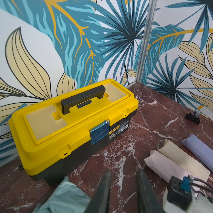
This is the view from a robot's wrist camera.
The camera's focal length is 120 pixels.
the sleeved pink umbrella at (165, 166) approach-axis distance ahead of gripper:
20.9 cm
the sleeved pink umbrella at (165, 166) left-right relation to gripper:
Right
